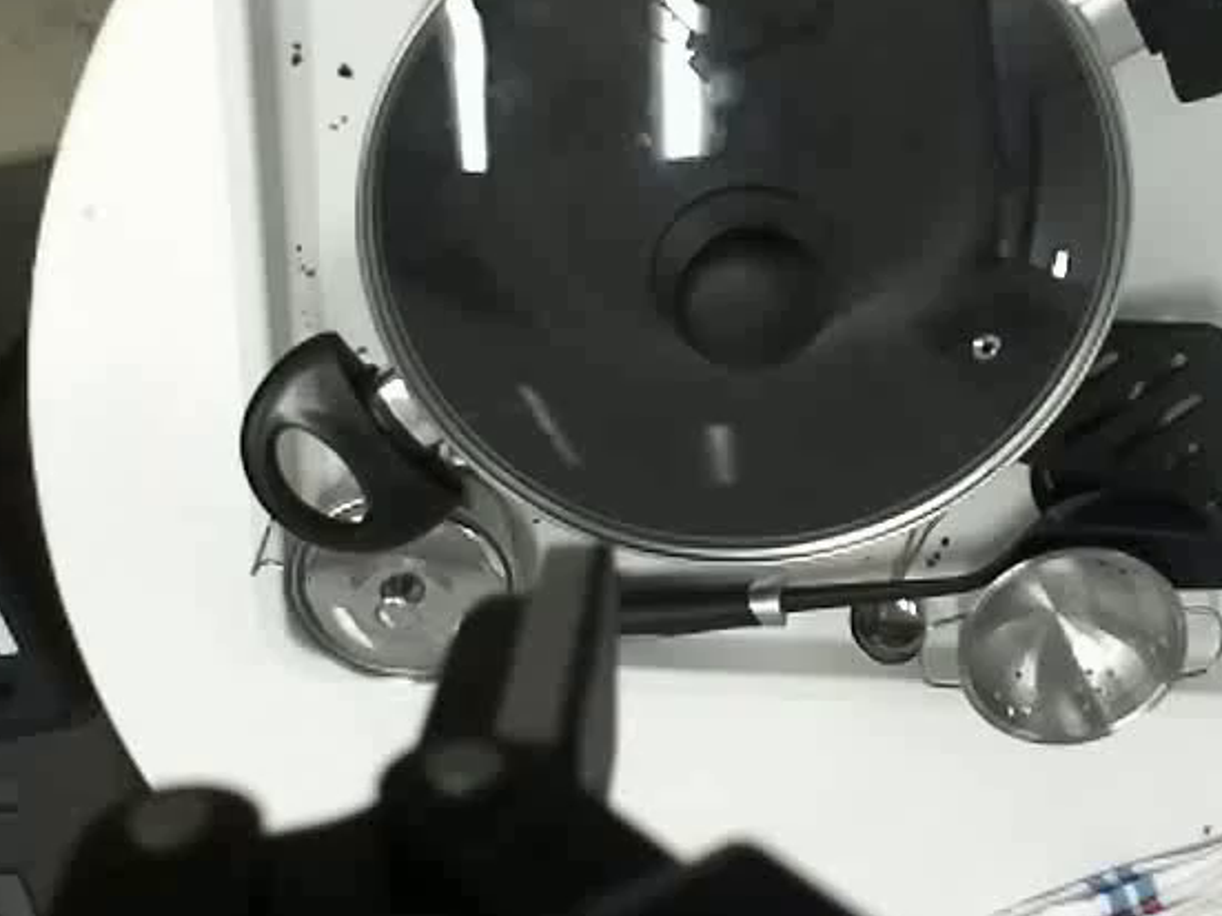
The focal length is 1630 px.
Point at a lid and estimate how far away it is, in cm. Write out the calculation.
Pixel: (748, 107)
Edges: (358, 204), (1127, 204)
Span in pixels = 1127 - 358 = 769 px
Physical span ≈ 24.7 cm
Depth = focal length × physical span / span in pixels = 1630 × 24.7 / 769 = 52.4 cm
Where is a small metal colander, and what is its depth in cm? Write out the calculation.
Pixel: (1070, 646)
Edges: (974, 708), (1166, 580)
Span in pixels = √((1166 - 974)² + (708 - 580)²) = 231 px
Physical span ≈ 10.0 cm
Depth = focal length × physical span / span in pixels = 1630 × 10.0 / 231 = 70.6 cm
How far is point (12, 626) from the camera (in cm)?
102.3
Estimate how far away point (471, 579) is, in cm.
67.1
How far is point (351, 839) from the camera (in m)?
0.117
